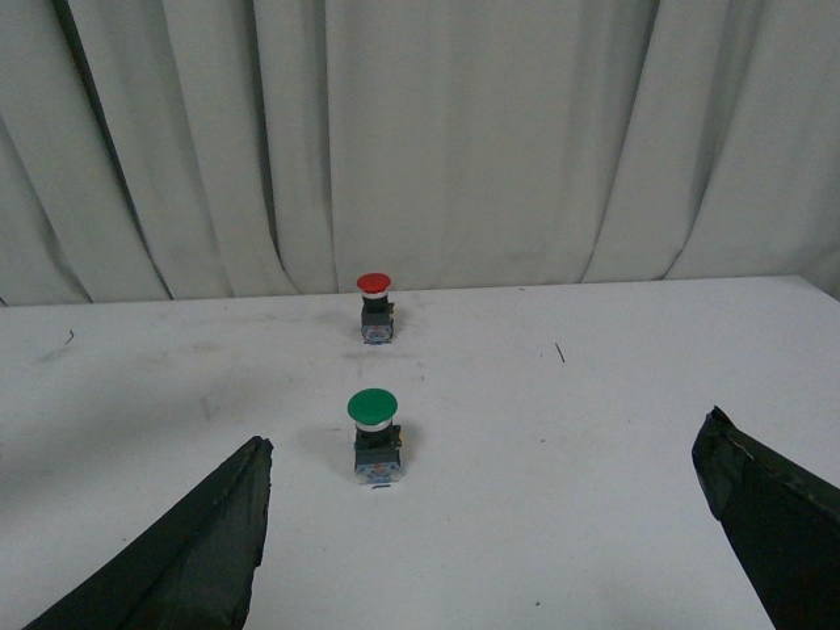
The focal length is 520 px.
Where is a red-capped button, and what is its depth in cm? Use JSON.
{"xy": [372, 282], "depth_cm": 57.7}
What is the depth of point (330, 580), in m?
0.355
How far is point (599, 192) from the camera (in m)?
0.634
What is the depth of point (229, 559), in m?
0.081
